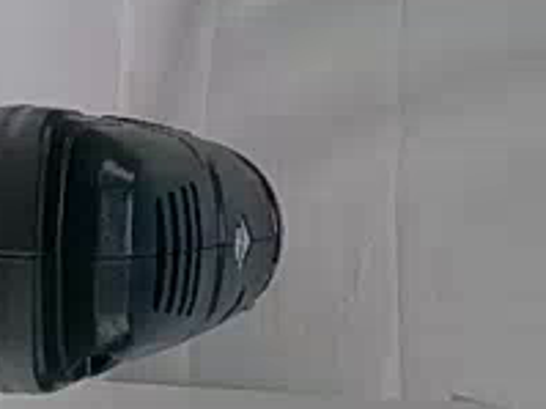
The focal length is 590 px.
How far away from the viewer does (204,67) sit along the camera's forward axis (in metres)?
0.909

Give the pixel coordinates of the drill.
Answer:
(135, 248)

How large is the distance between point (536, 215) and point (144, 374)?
0.589 meters

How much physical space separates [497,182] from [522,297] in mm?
163

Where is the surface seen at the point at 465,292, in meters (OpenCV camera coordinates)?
(0.256, 0.122, 0.864)

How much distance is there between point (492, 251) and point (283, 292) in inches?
11.51

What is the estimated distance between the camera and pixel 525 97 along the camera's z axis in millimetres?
939

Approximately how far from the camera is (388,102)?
92.1cm

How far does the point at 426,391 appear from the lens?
0.830 metres

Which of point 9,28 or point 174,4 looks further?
point 174,4

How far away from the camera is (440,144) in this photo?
912 mm

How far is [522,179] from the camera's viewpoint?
0.908 metres

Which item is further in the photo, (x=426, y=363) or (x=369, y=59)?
(x=369, y=59)

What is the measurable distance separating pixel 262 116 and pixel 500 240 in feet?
1.230

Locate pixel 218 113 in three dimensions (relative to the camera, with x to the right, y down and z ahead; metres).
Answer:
(-0.085, -0.135, 0.893)

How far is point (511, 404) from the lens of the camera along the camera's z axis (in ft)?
2.739

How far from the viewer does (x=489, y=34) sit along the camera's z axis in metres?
0.960
